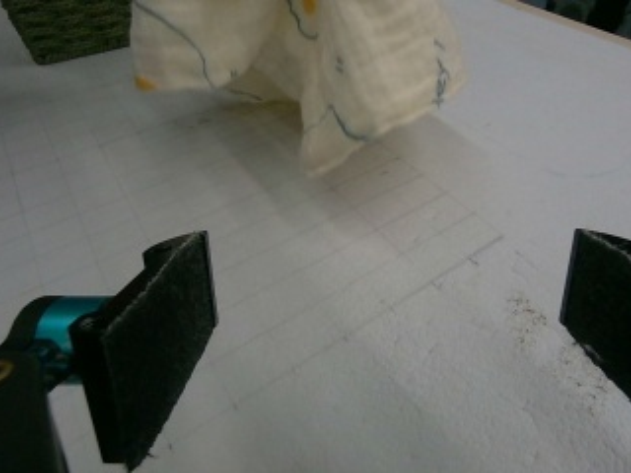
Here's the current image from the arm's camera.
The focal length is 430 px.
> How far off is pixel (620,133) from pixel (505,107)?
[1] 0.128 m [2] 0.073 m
[2] 0.073 m
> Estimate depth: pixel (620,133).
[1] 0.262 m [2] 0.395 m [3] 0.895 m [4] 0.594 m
[1] 0.262 m
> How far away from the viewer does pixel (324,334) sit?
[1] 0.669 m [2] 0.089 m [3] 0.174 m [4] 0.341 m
[3] 0.174 m
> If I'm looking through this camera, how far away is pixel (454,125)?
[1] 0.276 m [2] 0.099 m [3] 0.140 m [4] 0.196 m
[1] 0.276 m
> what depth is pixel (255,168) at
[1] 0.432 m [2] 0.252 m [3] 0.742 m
[2] 0.252 m
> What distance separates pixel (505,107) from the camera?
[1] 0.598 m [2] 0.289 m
[2] 0.289 m
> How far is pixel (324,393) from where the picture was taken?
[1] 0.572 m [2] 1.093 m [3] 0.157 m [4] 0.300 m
[3] 0.157 m
